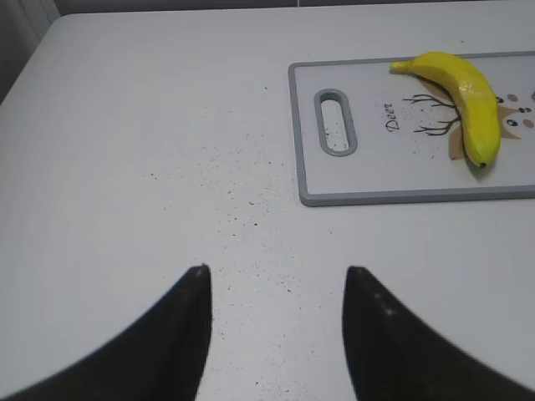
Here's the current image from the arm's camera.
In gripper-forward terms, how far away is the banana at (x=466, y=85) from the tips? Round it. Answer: 36 centimeters in the pointing direction.
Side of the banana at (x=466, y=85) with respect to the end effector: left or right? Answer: Hmm, right.
